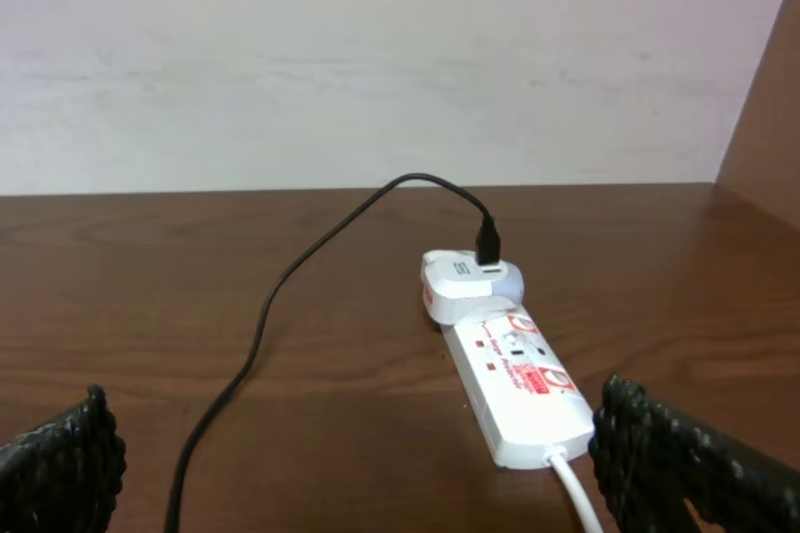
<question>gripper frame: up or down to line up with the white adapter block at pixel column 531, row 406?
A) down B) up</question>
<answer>A) down</answer>
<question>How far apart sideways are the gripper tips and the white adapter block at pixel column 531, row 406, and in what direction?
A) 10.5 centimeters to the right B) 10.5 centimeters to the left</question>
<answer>A) 10.5 centimeters to the right</answer>
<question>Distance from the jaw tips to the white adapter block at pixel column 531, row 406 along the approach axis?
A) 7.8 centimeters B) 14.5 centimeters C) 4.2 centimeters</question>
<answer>B) 14.5 centimeters</answer>
